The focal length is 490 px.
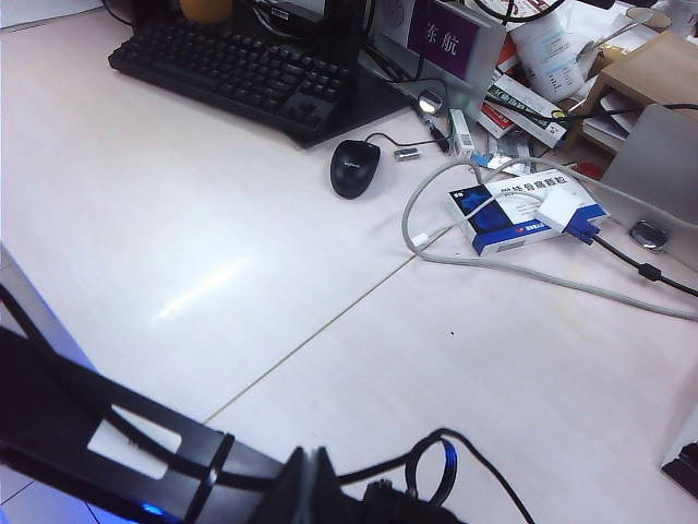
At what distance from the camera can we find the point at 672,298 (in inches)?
23.58

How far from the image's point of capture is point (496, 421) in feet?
1.58

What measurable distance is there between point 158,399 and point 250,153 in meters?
0.36

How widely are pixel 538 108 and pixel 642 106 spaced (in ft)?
0.45

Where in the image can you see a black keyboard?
(241,71)

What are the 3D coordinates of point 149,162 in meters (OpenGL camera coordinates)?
(-0.274, 0.131, -0.664)

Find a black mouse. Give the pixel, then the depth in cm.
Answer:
(354,167), 64.4 cm

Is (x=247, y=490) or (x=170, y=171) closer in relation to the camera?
(x=247, y=490)

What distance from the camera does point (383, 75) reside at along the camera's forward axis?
0.80 meters

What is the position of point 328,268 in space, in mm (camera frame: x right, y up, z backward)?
(-31, -9, -581)

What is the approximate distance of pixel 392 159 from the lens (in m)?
0.71

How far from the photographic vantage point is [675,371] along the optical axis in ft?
1.76

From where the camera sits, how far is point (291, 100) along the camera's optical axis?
0.71 m

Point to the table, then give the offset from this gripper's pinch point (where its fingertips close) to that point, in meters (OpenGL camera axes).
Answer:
(165, 217), offset (-0.223, 0.089, -0.510)

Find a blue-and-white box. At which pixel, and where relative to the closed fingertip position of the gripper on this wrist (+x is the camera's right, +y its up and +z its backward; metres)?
[513, 213], offset (0.210, 0.097, -0.538)

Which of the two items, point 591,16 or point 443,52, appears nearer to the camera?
point 443,52

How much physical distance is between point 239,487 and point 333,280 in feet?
1.29

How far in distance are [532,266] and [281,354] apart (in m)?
0.32

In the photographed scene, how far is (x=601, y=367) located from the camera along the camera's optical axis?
0.53 meters

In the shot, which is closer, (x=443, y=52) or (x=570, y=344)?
(x=570, y=344)

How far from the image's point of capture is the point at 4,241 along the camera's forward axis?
1.841 feet
